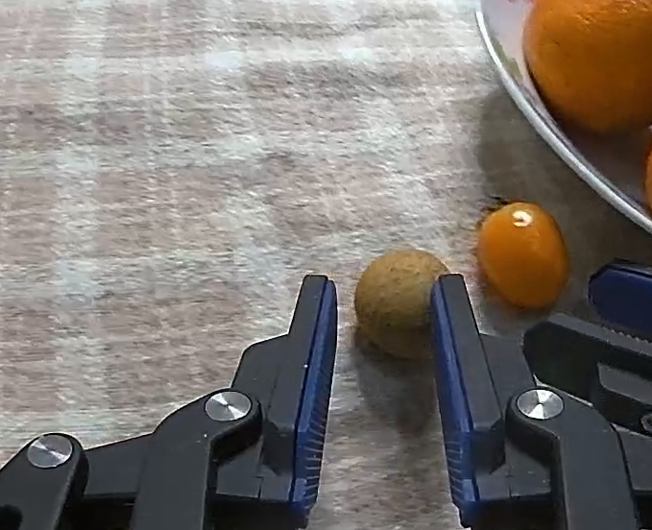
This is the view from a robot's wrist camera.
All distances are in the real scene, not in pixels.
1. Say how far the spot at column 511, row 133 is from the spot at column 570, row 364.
9.9 centimetres
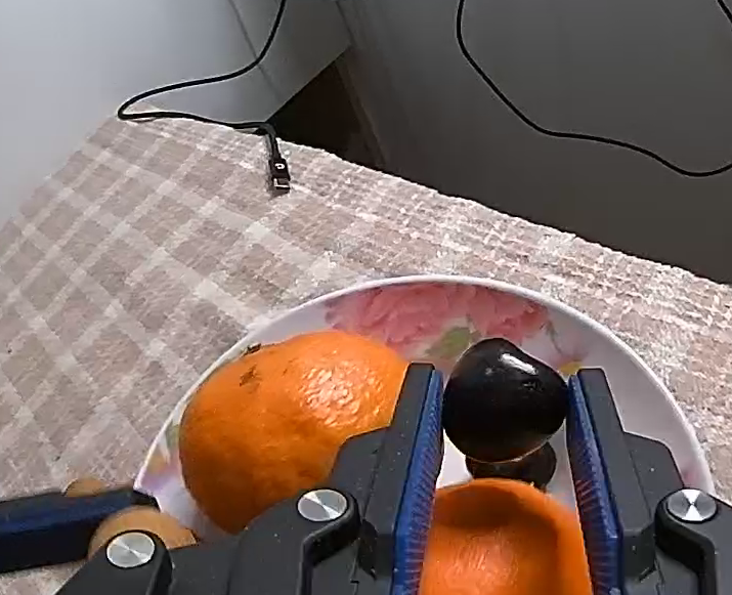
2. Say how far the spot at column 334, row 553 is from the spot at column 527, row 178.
61.4 centimetres
